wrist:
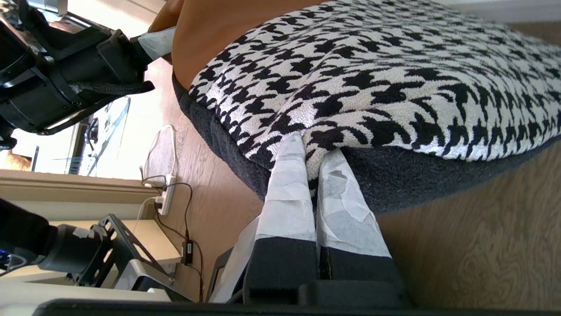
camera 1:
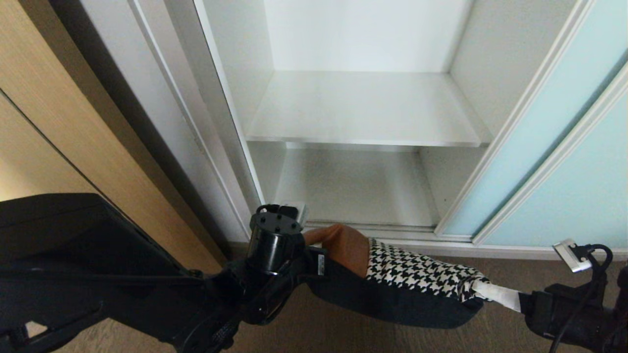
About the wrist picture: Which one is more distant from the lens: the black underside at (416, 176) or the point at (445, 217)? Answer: the point at (445, 217)
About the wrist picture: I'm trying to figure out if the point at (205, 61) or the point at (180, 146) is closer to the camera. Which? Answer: the point at (205, 61)
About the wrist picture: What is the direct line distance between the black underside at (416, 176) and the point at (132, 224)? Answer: 145.9 cm
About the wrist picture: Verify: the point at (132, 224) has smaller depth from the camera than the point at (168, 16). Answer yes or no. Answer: no
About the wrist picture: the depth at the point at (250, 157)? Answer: 16.8 cm
